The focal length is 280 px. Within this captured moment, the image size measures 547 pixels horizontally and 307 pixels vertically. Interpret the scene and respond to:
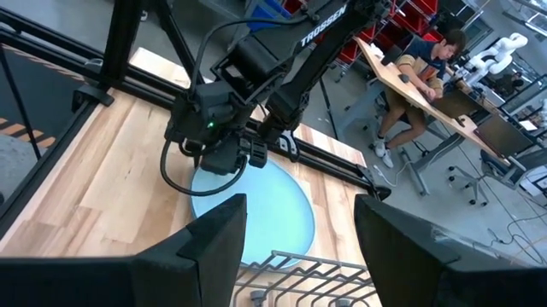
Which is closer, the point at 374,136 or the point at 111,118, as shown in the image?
the point at 111,118

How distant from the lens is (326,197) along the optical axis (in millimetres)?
709

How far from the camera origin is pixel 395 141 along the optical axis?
2.845m

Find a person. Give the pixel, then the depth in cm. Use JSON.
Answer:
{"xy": [419, 72], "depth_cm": 258.1}

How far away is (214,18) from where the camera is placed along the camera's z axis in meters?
2.886

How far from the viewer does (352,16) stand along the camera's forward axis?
489 millimetres

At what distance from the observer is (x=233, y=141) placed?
0.458m

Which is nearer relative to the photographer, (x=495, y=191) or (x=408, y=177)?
(x=408, y=177)

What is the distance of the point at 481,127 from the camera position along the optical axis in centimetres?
258.0

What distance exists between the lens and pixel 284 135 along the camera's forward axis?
0.709m

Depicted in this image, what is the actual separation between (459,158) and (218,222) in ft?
16.956

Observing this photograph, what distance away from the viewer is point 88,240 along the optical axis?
0.368 m

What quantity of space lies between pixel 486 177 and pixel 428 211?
7.255 feet

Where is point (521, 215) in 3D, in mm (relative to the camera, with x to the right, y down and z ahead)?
(3556, 881, 3958)

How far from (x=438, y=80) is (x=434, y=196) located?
4.113 ft

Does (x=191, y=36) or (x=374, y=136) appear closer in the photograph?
(x=191, y=36)

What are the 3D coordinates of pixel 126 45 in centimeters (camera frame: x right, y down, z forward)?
(-26.9, -19.8, 49.9)

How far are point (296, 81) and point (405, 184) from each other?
2669 millimetres
